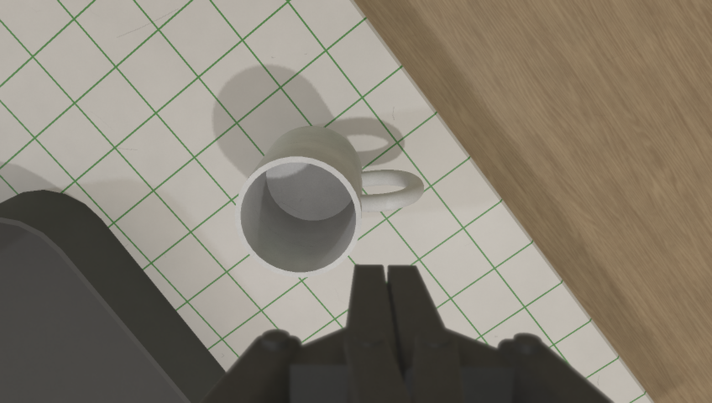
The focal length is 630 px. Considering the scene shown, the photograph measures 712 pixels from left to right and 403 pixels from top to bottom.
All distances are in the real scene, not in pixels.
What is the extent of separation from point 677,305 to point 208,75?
39.03 inches

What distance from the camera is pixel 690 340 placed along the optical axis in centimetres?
112.0

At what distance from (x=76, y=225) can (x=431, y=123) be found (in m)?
0.239

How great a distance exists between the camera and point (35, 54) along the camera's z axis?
15.92 inches

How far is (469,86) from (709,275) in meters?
0.535

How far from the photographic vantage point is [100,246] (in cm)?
41.6

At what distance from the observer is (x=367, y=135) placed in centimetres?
41.6

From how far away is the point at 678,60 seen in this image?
98.3 cm

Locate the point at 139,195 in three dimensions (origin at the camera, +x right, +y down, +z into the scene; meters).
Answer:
(-0.147, -0.004, 0.430)

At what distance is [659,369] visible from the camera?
1137 mm

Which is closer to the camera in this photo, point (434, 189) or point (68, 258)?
point (68, 258)

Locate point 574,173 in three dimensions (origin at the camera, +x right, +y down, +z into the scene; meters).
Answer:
(0.360, -0.046, 1.037)

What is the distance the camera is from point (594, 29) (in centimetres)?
97.2

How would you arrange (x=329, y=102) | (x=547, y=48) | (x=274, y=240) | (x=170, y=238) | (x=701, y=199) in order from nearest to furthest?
(x=274, y=240), (x=329, y=102), (x=170, y=238), (x=547, y=48), (x=701, y=199)

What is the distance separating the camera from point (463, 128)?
1.019 metres

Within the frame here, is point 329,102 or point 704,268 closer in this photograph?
point 329,102

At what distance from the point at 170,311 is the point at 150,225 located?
0.207 feet

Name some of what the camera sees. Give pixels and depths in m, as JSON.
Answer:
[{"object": "mug", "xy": [312, 202], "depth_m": 0.426}]
